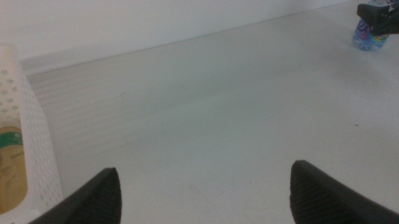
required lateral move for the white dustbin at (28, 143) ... Left
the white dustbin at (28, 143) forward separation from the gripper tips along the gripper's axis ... 16.4cm
